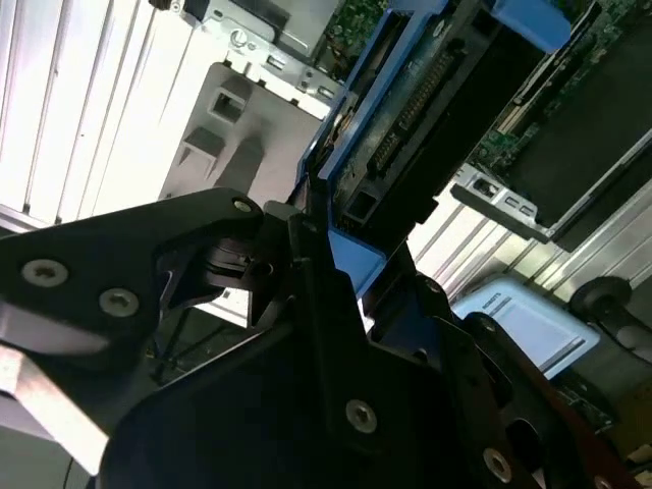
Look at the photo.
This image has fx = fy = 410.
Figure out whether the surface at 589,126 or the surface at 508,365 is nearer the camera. the surface at 508,365
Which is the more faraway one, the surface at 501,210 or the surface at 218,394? the surface at 501,210
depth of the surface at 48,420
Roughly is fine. 0.06 meters
